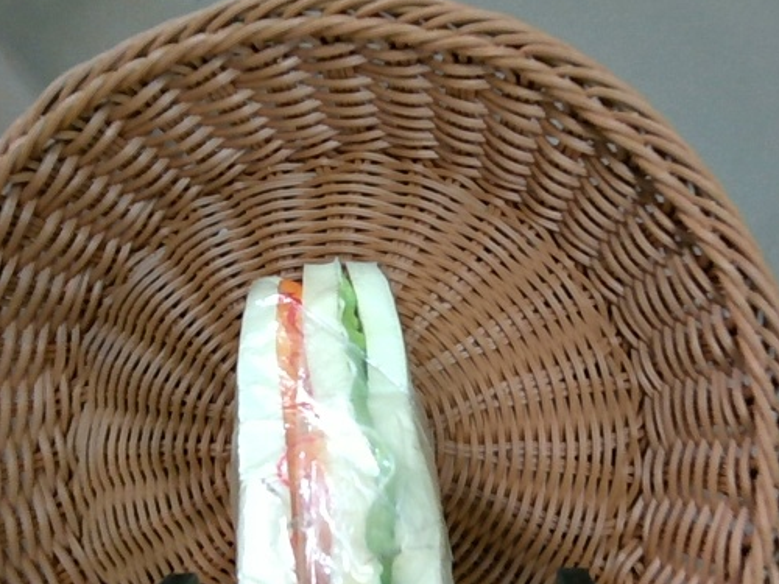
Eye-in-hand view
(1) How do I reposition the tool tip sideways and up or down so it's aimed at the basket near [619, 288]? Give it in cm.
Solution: Right: 8.2 cm; up: 6.8 cm
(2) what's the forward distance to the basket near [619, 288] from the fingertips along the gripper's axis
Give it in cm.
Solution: 5.9 cm
